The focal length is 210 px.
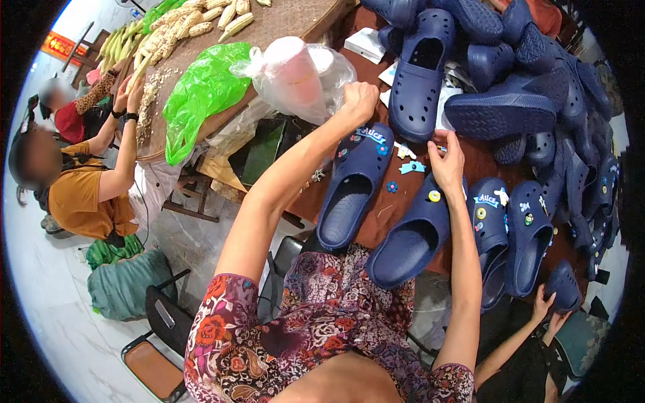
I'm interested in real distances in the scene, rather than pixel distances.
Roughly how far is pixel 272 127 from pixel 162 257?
1572 mm

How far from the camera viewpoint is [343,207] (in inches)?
16.92

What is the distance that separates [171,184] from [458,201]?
979 millimetres

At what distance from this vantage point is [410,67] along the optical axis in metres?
0.35

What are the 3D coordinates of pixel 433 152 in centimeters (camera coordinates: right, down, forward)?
(22.1, -9.0, 35.6)

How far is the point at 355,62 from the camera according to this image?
484 mm

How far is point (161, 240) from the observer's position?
1.35 m

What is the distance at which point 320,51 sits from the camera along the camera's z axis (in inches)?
13.92

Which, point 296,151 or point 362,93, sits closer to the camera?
point 296,151

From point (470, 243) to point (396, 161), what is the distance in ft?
0.79

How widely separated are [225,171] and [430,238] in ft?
1.71

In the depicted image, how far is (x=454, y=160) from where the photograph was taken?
32.0 centimetres

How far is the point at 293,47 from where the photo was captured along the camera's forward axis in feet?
0.76

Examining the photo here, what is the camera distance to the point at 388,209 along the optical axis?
44.1cm

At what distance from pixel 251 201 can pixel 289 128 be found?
0.24 metres

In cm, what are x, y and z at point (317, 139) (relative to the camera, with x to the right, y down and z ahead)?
(-0.4, -9.4, 32.4)

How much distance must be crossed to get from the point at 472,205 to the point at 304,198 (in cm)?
38.8

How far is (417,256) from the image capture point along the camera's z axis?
1.299 ft

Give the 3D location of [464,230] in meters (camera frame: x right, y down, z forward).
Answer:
(0.260, 0.057, 0.304)
